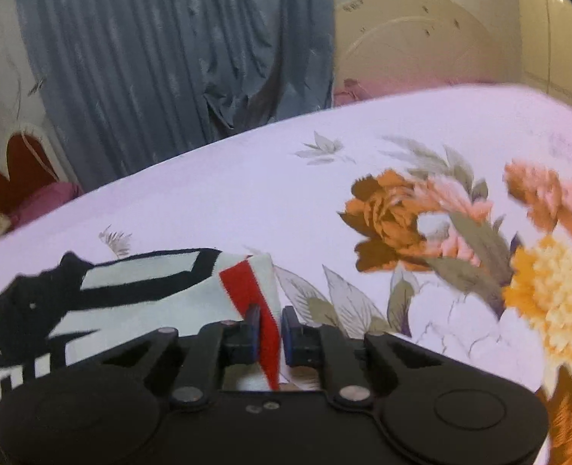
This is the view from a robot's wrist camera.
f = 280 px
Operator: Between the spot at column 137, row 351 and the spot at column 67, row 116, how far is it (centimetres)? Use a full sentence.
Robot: The straight-line distance between the spot at column 67, row 116 and the spot at column 137, row 351 is 147.6 cm.
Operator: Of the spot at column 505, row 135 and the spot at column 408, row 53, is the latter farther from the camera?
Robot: yes
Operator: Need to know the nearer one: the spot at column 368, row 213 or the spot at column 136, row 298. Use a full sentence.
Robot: In the comparison between the spot at column 368, row 213 and the spot at column 136, row 298, the closer to the camera is the spot at column 136, row 298.
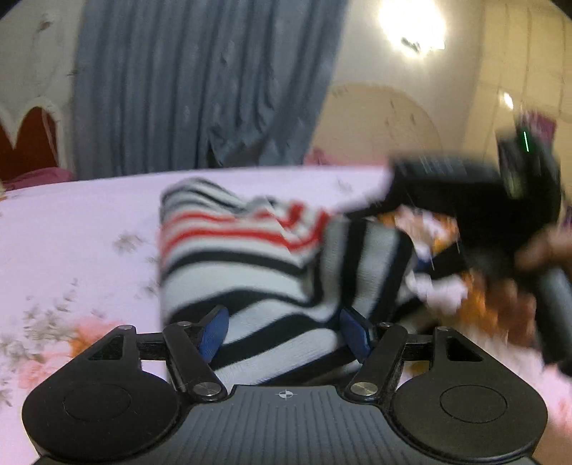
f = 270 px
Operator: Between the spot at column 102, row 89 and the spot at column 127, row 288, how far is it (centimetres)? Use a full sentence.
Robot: The straight-line distance between the spot at column 127, row 288 and the spot at column 102, row 89 is 136.0 cm.
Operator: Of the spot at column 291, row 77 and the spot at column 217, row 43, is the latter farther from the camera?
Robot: no
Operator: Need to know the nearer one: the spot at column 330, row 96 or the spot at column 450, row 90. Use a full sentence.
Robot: In the comparison between the spot at column 330, row 96 and the spot at column 450, row 90, the closer to the camera is the spot at column 330, row 96.
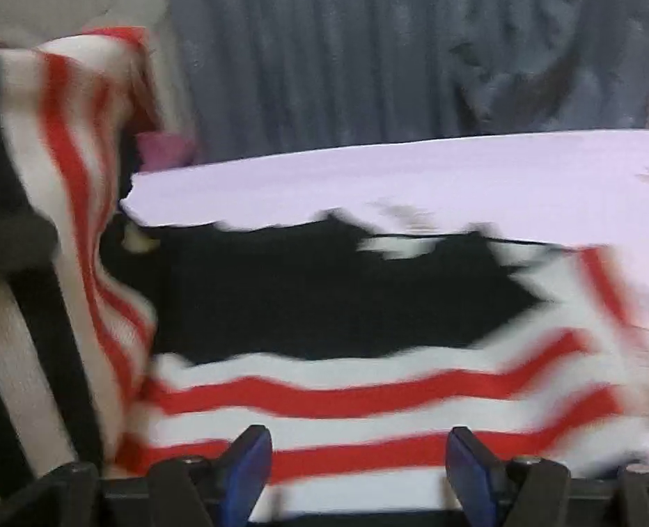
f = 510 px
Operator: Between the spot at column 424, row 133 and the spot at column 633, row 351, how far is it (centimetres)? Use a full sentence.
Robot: The straight-line distance between the spot at column 633, row 351 and the spot at column 424, row 133 is 132.5 cm.
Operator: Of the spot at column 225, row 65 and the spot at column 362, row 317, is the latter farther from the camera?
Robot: no
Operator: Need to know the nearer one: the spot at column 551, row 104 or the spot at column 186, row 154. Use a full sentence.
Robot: In the comparison between the spot at column 551, row 104 and the spot at column 186, row 154, the closer to the camera is the spot at column 551, row 104.
